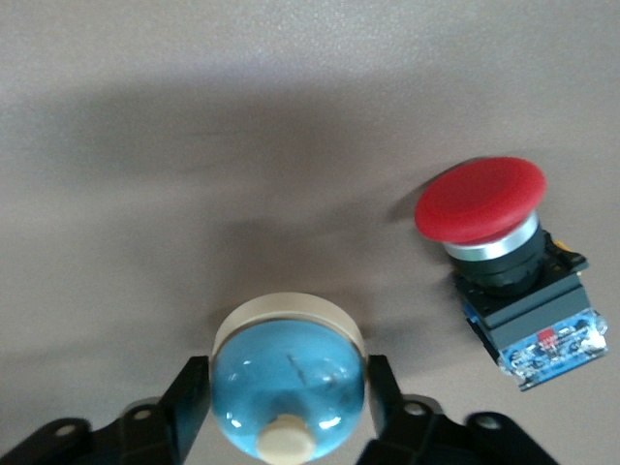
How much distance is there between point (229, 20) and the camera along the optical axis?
0.361ft

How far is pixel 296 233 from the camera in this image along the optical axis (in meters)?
0.137

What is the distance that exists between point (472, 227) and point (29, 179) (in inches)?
5.68

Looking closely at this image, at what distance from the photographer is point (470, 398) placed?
17.1cm

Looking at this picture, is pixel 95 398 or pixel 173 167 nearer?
pixel 173 167

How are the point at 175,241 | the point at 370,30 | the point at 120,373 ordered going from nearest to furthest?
the point at 370,30
the point at 175,241
the point at 120,373

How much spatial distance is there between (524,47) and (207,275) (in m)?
0.132

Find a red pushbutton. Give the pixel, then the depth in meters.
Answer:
(504,263), 0.111 meters

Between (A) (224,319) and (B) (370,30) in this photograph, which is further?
(A) (224,319)

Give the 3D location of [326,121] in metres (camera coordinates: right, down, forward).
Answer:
(0.005, -0.037, 0.122)

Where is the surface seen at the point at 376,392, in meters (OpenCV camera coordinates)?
(0.022, 0.056, 0.131)

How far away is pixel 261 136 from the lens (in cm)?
12.3

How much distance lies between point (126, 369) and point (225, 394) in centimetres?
5.9

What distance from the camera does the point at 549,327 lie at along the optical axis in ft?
0.400

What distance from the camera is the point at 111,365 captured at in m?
0.158

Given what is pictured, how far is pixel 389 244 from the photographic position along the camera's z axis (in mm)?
140

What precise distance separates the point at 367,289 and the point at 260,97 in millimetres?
81

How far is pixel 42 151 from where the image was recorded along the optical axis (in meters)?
0.123
